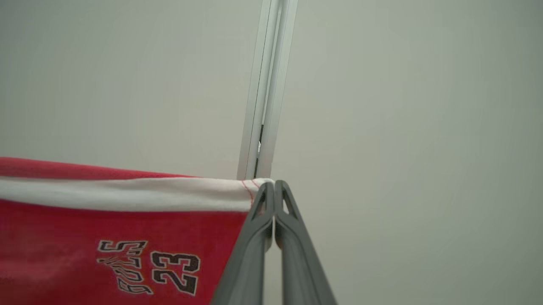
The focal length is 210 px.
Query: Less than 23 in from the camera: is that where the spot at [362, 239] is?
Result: Yes.
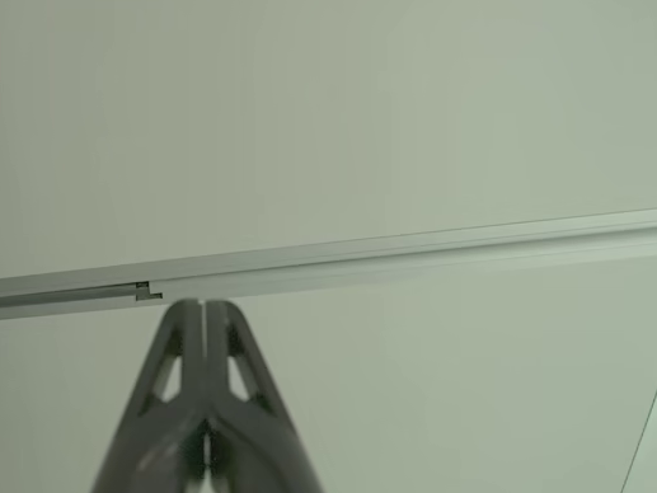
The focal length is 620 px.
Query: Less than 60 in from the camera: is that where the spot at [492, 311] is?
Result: Yes.
